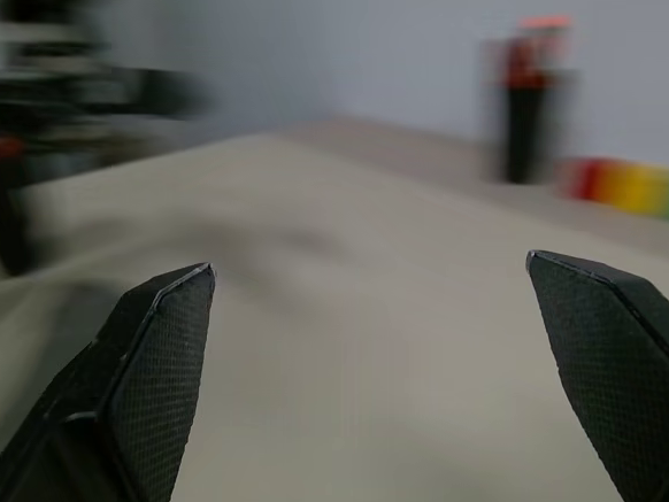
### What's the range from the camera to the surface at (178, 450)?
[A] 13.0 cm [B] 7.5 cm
B

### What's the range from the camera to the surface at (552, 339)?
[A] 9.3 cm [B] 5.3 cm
A

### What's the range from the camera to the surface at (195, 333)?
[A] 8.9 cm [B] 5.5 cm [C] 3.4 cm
A

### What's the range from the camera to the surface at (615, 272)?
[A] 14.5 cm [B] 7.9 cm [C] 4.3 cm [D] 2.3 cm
B

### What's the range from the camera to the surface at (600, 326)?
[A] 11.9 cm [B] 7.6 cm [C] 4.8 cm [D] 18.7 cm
B

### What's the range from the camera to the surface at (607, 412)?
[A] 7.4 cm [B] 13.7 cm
A

